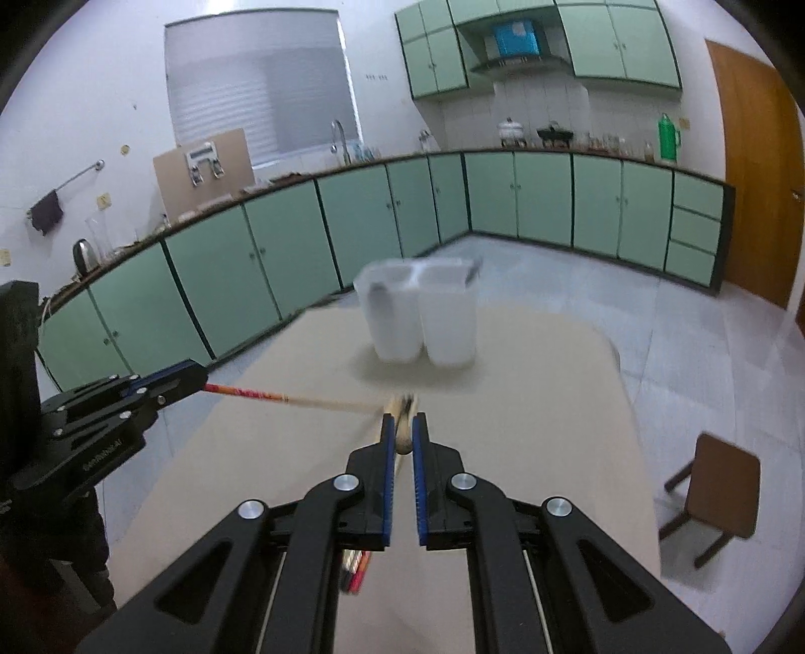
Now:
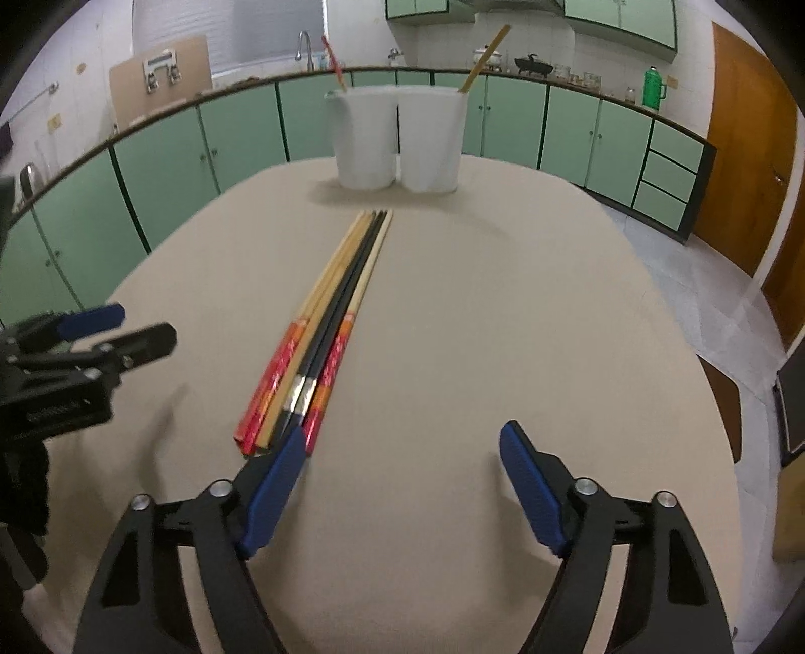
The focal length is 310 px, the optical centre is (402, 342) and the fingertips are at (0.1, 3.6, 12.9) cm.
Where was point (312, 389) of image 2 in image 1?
[358, 558]
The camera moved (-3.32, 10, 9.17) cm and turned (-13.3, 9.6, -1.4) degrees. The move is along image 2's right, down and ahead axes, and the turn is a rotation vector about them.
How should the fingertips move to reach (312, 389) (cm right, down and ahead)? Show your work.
In image 1: (358, 558)
Lens distortion: too large to triangulate
Depth by eye ≈ 13.6 cm
Right of the camera ≈ -4.1 cm
Down from the camera ≈ 2.1 cm
Offset = (right, down, depth) − fingertips = (-4.1, 2.1, 13.6) − (0.1, 3.6, 12.9) = (-4.2, -1.5, 0.7) cm
Would closing now pinch that exact spot? maybe
